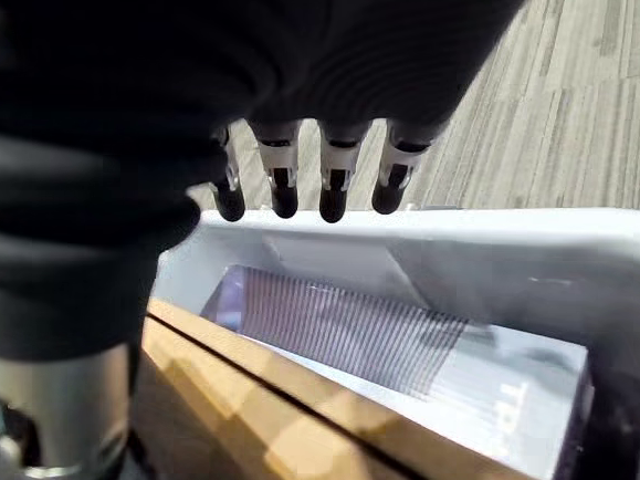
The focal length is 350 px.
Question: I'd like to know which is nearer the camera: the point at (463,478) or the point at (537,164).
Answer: The point at (463,478).

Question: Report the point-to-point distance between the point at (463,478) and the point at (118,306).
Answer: Approximately 9.3 centimetres.

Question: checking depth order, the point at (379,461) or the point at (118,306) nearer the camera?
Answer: The point at (118,306).

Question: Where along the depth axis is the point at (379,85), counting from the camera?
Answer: Approximately 8.3 centimetres.

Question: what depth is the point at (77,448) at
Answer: Approximately 7.4 centimetres.

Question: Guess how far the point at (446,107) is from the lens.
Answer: Approximately 9.4 centimetres.

